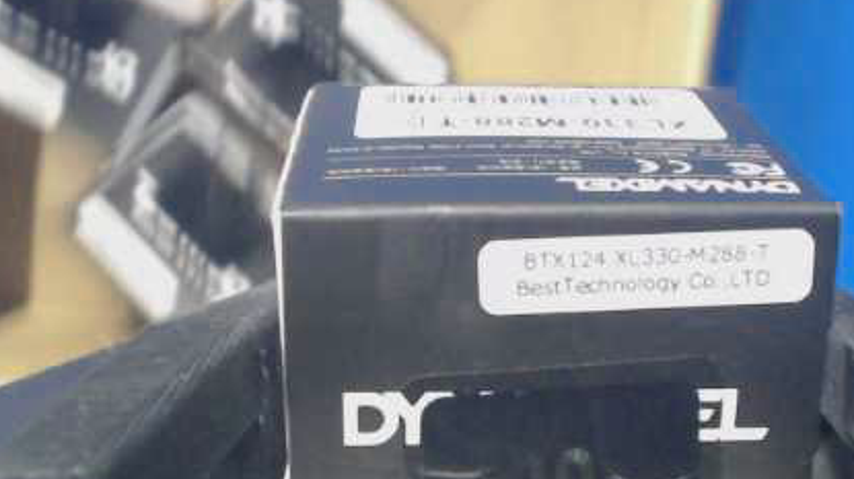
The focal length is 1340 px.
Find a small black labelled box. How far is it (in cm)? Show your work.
Location: (558, 292)
Edge pixels: (285, 343), (824, 343)
Apparent size = 824 − 285 = 539 px
Actual size ≈ 5.4 cm
Depth = focal length × actual size ÷ apparent size = 1340 × 5.4 ÷ 539 = 13.4 cm
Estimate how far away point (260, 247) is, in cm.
38.4
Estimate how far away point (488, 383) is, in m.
0.135
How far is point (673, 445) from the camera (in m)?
0.139
